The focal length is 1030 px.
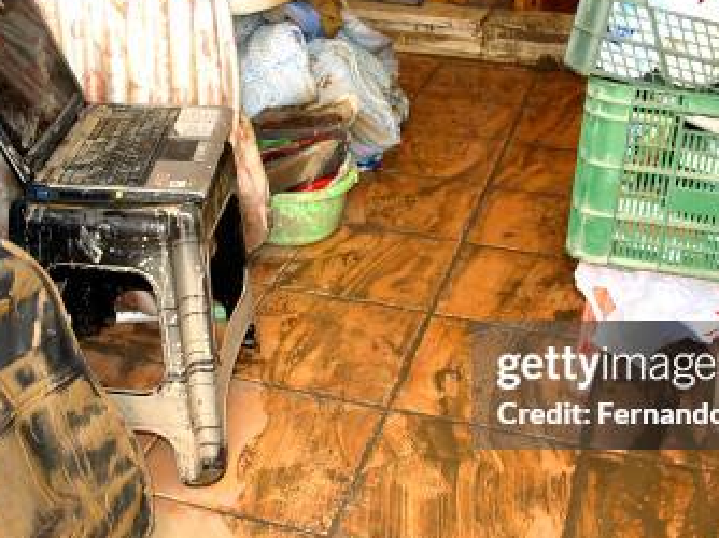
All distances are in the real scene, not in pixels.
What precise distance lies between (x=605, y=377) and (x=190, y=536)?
0.95 metres

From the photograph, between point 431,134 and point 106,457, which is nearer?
point 106,457

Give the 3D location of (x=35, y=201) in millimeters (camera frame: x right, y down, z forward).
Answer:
(-563, -118, 1776)

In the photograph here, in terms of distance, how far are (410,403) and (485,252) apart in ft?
2.34

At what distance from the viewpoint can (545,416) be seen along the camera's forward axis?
2.11 metres

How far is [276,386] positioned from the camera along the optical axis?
2.19m

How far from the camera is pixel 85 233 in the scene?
5.72 feet

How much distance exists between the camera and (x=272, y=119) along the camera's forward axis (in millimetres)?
2709

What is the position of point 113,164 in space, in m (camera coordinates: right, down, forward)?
(-0.45, -0.19, 1.85)

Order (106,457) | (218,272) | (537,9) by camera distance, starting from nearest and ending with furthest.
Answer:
(106,457) → (218,272) → (537,9)

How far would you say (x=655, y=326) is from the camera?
2.01m

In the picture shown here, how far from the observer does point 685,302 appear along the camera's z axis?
1902mm

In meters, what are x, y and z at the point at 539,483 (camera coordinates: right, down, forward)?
(0.33, 0.40, 1.93)

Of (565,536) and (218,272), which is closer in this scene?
(565,536)

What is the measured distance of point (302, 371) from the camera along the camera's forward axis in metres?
2.24

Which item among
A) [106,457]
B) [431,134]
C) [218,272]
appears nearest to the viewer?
[106,457]

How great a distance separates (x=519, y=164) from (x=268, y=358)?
1311 mm

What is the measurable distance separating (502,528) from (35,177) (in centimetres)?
103

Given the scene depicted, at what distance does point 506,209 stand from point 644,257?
1.16 meters

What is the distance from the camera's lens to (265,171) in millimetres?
2605

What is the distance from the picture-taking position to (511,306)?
250 centimetres

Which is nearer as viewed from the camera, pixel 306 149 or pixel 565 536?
pixel 565 536

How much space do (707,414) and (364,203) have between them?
3.96ft
